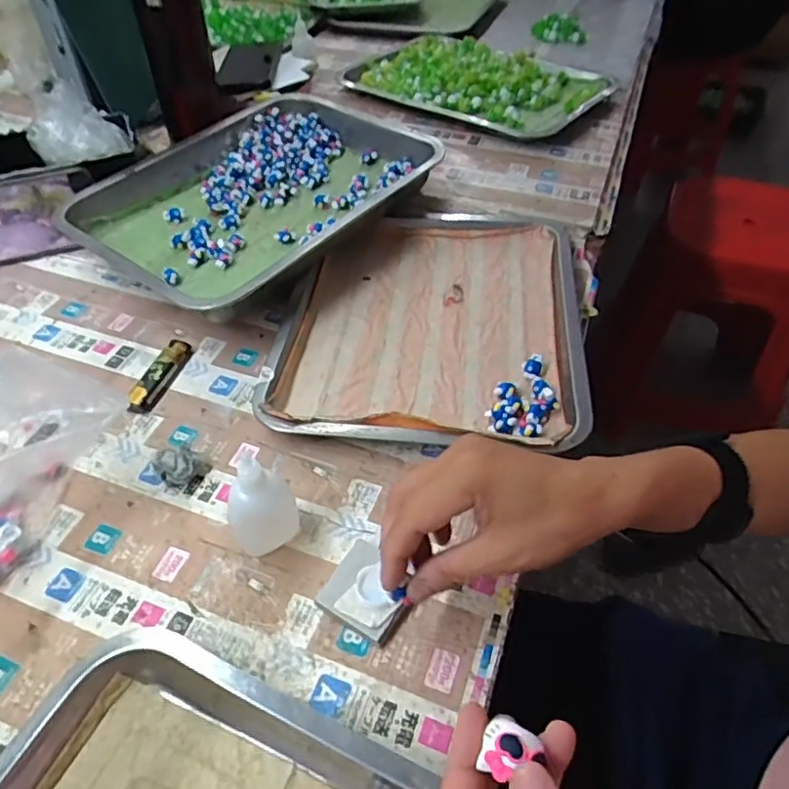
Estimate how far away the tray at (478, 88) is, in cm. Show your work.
Opposite edges: (342, 75), (615, 89)
Actual size across the line of sight ~ 38.0 cm
Size in pixels = sqrt((615 - 342)**2 + (89 - 75)**2) = 273 px
Focal length ~ 600 px
Depth = focal length * actual size / size in pixels = 600 * 38.0 / 273 = 83.5 cm
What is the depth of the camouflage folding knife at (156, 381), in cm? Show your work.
Opposite edges: (184, 341), (132, 412)
Actual size across the line of sight ~ 7.6 cm
Size in pixels = sqrt((184 - 132)**2 + (412 - 341)**2) = 88 px
Depth = focal length * actual size / size in pixels = 600 * 7.6 / 88 = 51.8 cm
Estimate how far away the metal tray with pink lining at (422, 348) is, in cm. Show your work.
Opposite edges: (251, 402), (592, 404)
Actual size across the line of sight ~ 31.6 cm
Size in pixels = sqrt((592 - 251)**2 + (404 - 402)**2) = 341 px
Depth = focal length * actual size / size in pixels = 600 * 31.6 / 341 = 55.6 cm
